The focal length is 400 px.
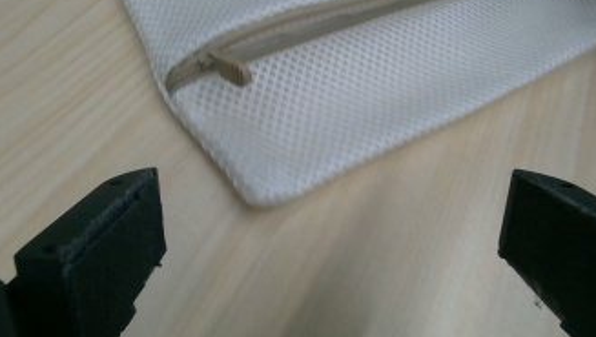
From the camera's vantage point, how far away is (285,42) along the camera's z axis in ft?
0.59

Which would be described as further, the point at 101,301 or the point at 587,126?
the point at 587,126

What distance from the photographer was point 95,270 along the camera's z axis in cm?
6.8

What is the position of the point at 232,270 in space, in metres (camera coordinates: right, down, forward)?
(-0.024, 0.037, 0.143)

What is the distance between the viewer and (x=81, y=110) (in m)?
0.17

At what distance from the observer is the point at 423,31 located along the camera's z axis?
0.21 m

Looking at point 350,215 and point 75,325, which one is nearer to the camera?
point 75,325

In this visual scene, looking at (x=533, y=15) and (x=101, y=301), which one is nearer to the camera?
(x=101, y=301)

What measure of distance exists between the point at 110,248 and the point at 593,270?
3.43 inches

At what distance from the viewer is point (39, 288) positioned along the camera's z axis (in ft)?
0.20

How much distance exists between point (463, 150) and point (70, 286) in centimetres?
16.5

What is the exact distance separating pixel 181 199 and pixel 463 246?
0.369ft

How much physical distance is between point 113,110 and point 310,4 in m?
0.10

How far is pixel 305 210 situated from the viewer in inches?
6.19

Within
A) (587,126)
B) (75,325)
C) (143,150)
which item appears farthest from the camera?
(587,126)

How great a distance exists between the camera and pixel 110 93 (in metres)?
0.17

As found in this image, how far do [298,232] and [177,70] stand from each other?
8.4 cm

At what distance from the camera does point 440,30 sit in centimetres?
21.1

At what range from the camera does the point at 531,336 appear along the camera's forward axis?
0.14m

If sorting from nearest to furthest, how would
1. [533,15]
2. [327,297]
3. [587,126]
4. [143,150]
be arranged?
[327,297] → [143,150] → [587,126] → [533,15]

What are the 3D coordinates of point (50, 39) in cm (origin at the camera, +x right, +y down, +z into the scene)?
(-11.8, -6.2, 18.6)

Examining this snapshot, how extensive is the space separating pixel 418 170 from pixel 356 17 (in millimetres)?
83

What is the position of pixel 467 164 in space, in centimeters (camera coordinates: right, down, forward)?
(7.6, -0.2, 17.7)
